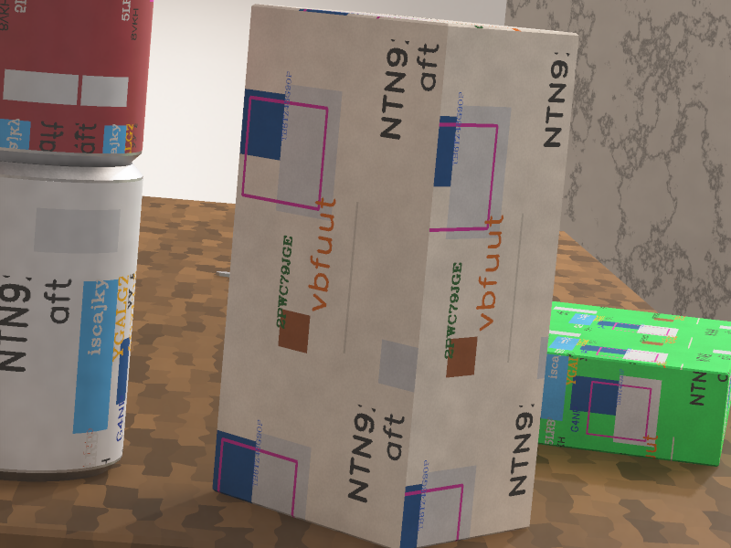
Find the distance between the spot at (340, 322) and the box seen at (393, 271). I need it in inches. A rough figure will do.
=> approximately 1 in
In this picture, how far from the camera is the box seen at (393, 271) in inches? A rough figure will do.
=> approximately 27 in
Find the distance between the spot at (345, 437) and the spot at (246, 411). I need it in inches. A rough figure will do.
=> approximately 2 in
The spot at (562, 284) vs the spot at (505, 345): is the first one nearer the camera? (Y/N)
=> N
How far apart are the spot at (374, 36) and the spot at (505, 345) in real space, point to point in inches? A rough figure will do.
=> approximately 4 in
